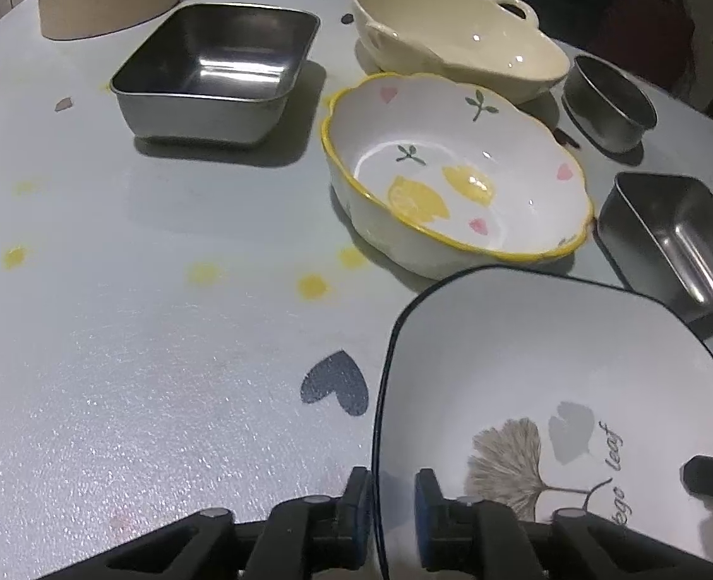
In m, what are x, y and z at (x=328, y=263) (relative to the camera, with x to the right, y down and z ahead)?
(-0.014, -0.014, 0.238)

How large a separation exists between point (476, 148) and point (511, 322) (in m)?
0.147

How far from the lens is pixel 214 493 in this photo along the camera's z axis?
0.547 ft

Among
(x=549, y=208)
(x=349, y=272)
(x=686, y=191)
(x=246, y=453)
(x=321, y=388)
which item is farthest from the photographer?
(x=686, y=191)

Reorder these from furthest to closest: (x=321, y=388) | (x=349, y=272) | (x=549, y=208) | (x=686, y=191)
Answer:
(x=686, y=191) > (x=549, y=208) > (x=349, y=272) > (x=321, y=388)

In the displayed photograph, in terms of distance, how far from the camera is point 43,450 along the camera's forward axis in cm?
16.0

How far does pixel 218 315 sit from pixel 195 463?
68 millimetres

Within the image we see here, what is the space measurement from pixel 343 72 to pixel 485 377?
0.265 metres

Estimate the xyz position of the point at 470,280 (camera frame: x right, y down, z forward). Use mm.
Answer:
(48, -5, 197)

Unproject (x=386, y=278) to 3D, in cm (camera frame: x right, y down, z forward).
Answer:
(1.5, -0.6, 24.0)

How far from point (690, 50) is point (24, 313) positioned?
2557 mm

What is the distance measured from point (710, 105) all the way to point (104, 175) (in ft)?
9.958

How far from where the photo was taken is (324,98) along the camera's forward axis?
0.320 metres

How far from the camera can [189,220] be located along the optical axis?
0.237m

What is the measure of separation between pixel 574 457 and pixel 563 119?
0.318m

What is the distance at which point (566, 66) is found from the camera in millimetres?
332

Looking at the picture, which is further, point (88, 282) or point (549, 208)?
point (549, 208)

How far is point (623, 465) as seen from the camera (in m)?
0.202

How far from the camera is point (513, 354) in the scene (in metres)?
0.215

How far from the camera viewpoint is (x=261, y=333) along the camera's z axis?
0.209m

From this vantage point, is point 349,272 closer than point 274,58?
Yes

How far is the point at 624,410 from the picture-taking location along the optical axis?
0.220 meters
